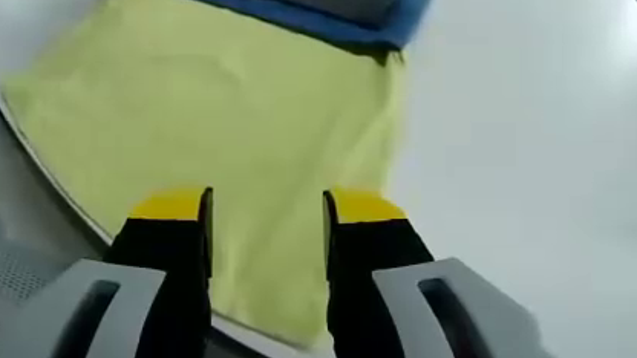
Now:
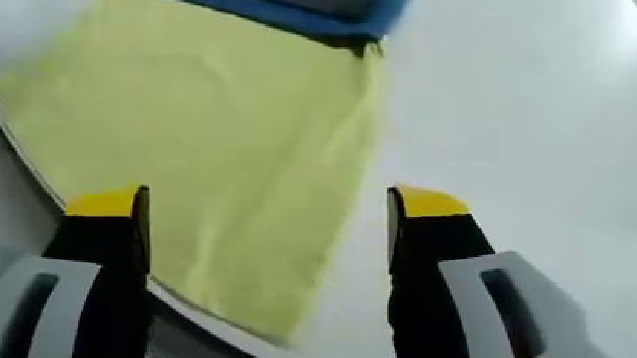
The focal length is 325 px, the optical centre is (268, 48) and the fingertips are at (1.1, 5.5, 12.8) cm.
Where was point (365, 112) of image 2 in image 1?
[387, 121]
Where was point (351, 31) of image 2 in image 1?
[373, 38]
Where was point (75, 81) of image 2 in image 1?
[90, 81]
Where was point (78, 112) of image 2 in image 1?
[94, 113]
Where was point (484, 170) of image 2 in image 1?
[497, 179]
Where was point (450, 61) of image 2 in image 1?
[468, 70]
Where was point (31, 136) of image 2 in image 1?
[43, 136]
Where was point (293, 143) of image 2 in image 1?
[316, 149]
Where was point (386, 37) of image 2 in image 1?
[408, 45]
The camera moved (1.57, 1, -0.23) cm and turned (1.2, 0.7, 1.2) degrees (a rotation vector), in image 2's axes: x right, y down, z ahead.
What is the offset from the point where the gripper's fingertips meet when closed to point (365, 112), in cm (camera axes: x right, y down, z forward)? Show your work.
Match in image 1: (387, 121)
Lens distortion: too large to triangulate
Depth: about 23.0 cm
Right of the camera: about 7.2 cm
Down from the camera: about 4.7 cm
Offset = (right, down, depth) - fingertips = (7.2, 4.7, 23.0) - (1.1, 5.5, 12.8) = (6.1, -0.8, 10.2) cm
Between the fingers? no
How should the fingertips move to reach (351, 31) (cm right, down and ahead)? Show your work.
Match in image 1: (373, 38)
Lens distortion: too large to triangulate
Depth: about 29.5 cm
Right of the camera: about 7.7 cm
Down from the camera: about -1.6 cm
Offset = (right, down, depth) - fingertips = (7.7, -1.6, 29.5) - (1.1, 5.5, 12.8) = (6.6, -7.1, 16.7) cm
Between the fingers? no
